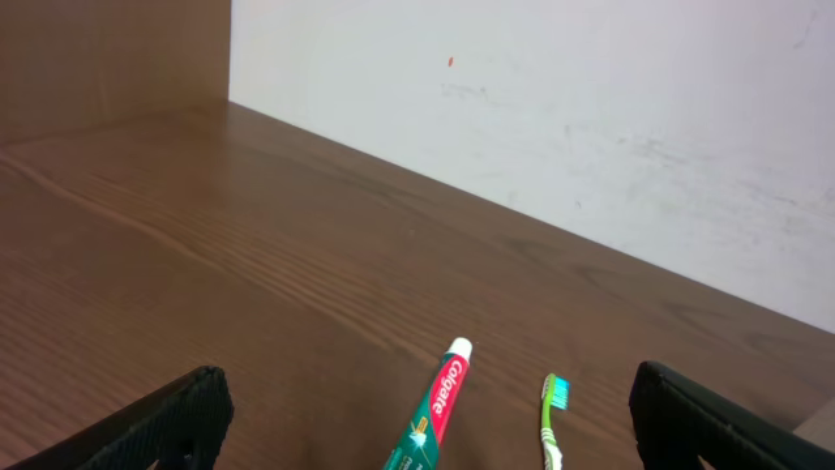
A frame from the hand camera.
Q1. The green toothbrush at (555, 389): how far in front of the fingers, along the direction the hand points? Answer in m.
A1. approximately 0.173m

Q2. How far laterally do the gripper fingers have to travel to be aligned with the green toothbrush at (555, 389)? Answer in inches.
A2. right 4.2in

